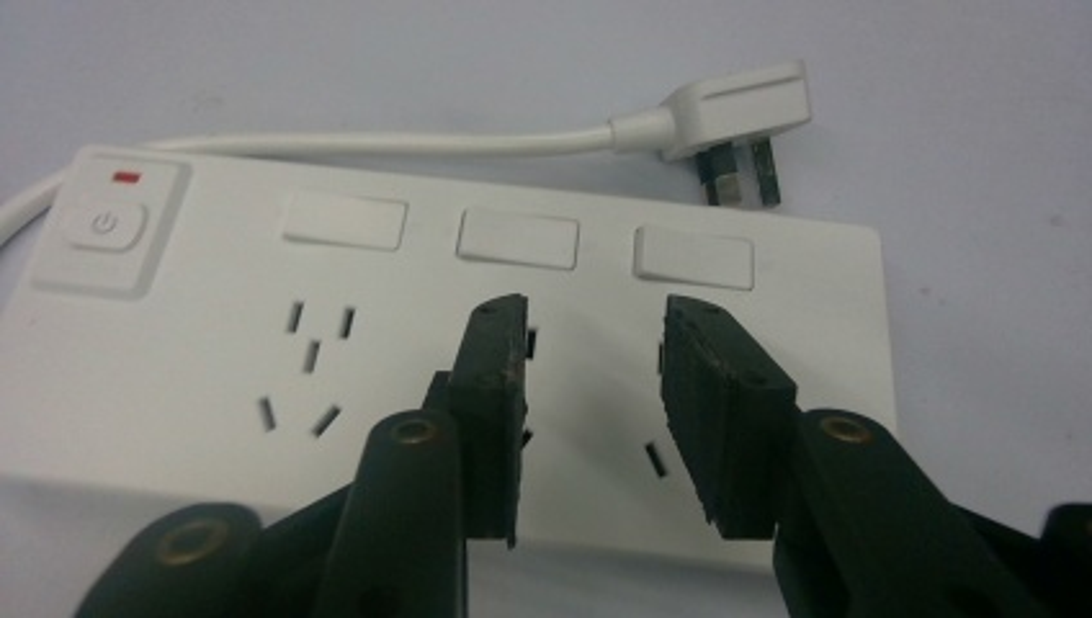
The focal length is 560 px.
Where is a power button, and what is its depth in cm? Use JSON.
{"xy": [104, 225], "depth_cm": 13.9}
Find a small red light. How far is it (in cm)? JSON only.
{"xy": [127, 176], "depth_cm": 14.4}
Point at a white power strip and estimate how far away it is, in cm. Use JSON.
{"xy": [248, 294], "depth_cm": 13.6}
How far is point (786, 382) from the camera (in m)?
0.073
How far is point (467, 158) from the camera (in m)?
0.177
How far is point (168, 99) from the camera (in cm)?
18.4
